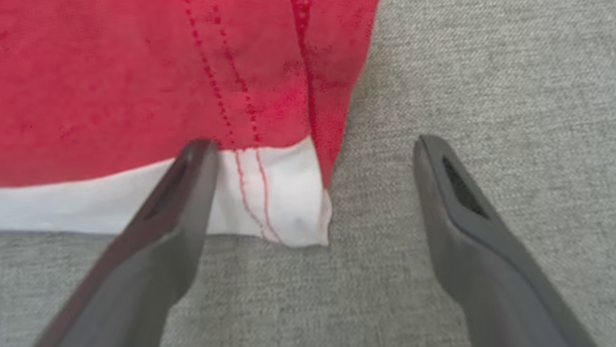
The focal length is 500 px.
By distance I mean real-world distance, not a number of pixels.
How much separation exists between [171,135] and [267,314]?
0.151ft

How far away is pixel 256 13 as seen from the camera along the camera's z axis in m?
0.092

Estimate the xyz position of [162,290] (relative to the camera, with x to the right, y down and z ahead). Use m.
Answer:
(-0.023, 0.019, 0.083)

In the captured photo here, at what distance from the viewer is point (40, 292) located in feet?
0.413

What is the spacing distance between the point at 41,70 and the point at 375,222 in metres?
0.080

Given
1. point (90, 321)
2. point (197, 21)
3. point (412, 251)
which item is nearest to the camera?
point (90, 321)

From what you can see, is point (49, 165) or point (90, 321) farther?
point (49, 165)

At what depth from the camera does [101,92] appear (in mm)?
105

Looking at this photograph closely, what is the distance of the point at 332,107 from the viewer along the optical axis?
0.113m

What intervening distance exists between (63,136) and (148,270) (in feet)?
0.166

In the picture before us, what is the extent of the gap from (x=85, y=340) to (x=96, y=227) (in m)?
0.063

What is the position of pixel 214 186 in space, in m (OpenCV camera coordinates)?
(-0.019, 0.002, 0.105)

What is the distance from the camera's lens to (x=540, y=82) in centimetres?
12.1

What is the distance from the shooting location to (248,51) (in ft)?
0.318

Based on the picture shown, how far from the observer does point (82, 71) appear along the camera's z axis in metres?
0.103

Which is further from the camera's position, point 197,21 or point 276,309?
point 276,309

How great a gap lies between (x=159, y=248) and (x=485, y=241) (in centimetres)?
5.3

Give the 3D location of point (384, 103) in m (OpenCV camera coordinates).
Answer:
(0.020, -0.018, 0.127)

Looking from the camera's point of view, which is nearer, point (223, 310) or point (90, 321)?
point (90, 321)

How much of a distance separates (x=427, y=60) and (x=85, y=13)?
0.270ft

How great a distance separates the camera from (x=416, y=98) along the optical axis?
0.412 ft

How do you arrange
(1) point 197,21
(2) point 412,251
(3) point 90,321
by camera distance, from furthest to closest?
(2) point 412,251, (1) point 197,21, (3) point 90,321

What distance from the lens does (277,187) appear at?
0.112 meters
